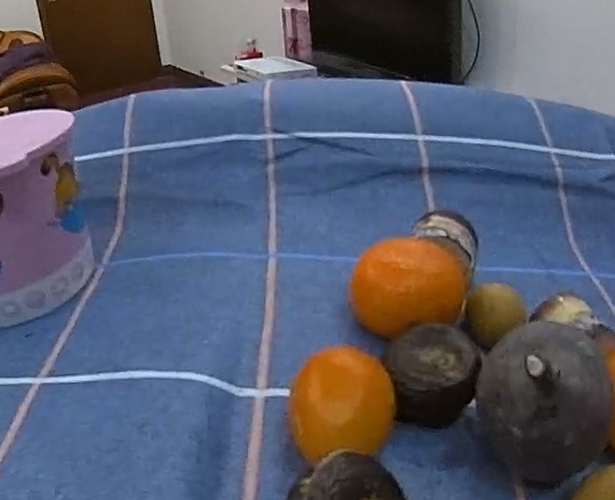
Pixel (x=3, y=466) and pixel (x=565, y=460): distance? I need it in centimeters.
18.3 cm
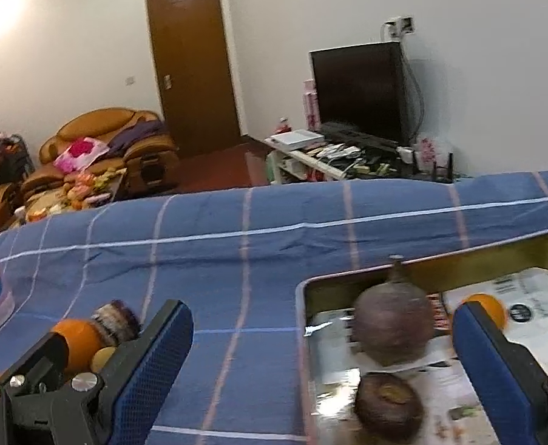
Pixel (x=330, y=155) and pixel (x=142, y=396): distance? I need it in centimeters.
178.8 cm
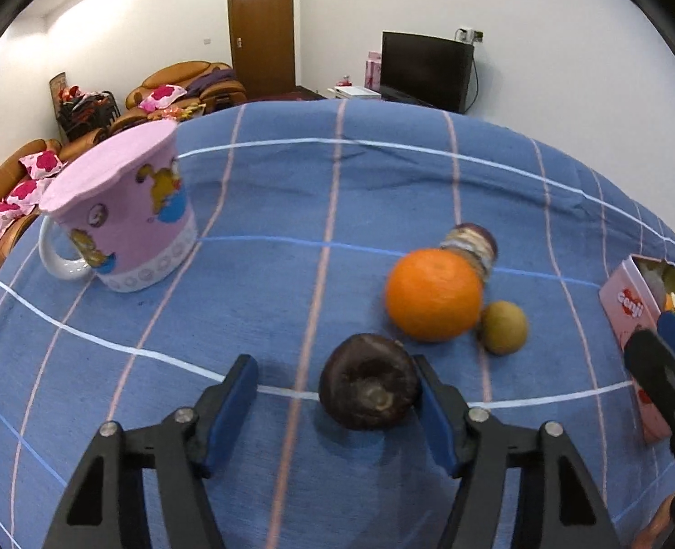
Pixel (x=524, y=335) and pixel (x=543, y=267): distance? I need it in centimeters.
9.1 cm
